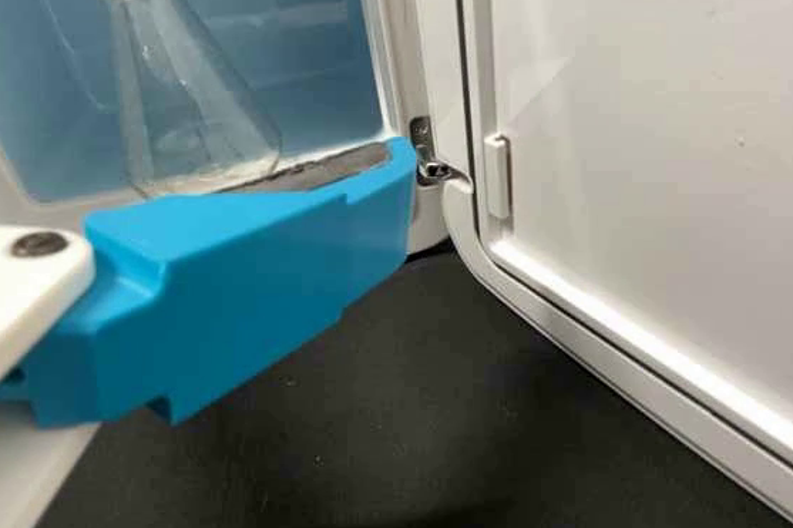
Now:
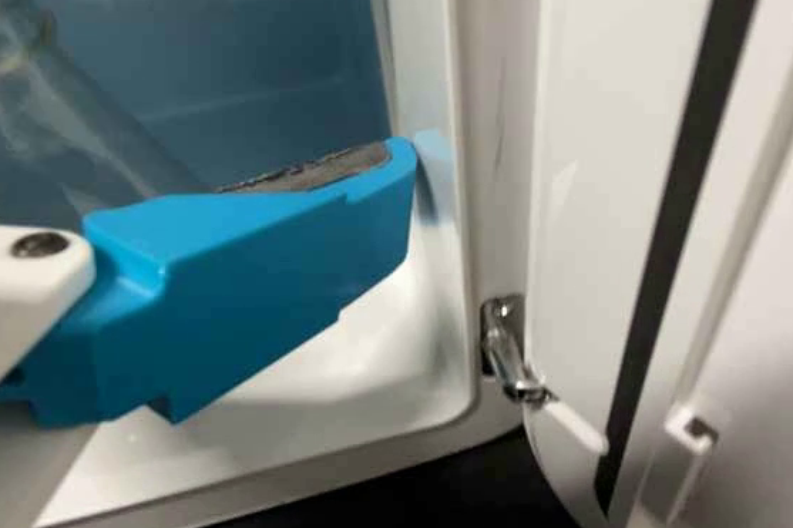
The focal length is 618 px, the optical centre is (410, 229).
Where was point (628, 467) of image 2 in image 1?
[478, 184]
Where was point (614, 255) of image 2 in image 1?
[450, 43]
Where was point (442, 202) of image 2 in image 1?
[386, 63]
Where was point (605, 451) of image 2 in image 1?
[472, 189]
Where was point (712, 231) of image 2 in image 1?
[471, 2]
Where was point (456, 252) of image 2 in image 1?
[393, 89]
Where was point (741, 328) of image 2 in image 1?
[499, 60]
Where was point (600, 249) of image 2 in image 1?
[445, 44]
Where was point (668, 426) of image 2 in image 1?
[485, 140]
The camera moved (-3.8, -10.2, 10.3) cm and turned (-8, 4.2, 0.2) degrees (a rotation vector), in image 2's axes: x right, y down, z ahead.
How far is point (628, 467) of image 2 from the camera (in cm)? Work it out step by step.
Match in image 1: (478, 184)
Lens distortion: small
With the camera's turn undone = (478, 184) rotated by (8, -4.2, -0.2) degrees = (433, 96)
Disparity in y = 96 - 467 = -371 px
Pixels from centre = 96 - 229 = -133 px
Depth = (focal length * move down - pixels from centre * move ahead) / disparity = (618 * (-10.2) - (-133) * 10.3) / (-371) = (-6303.6 - (-1369.9)) / (-371) = -4933.7 / (-371) = 13.3 cm
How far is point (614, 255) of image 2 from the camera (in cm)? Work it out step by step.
Match in image 1: (450, 43)
Lens distortion: small
With the camera's turn undone = (450, 43) rotated by (8, -4.2, -0.2) degrees = (405, -55)
Disparity in y = -55 - 255 = -310 px
Pixels from centre = -55 - 229 = -284 px
Depth = (focal length * move down - pixels from centre * move ahead) / disparity = (618 * (-10.2) - (-284) * 10.3) / (-310) = (-6303.6 - (-2925.2)) / (-310) = -3378.4 / (-310) = 10.9 cm
